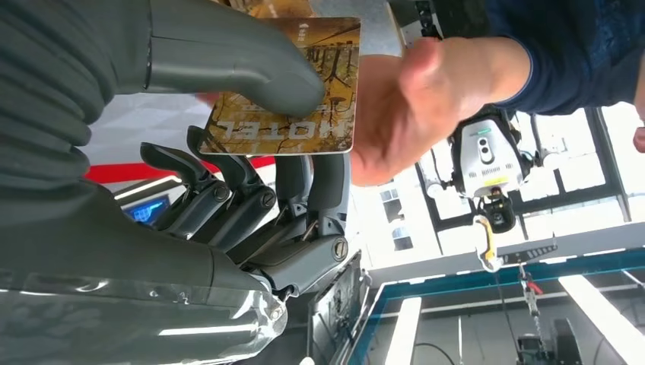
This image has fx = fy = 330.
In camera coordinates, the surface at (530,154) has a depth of 5 feet.
